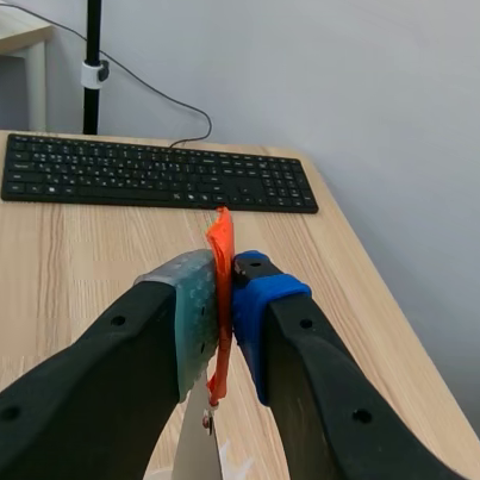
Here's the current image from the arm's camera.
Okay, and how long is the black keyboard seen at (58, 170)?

40.5 cm

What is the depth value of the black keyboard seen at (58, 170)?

57.3 cm

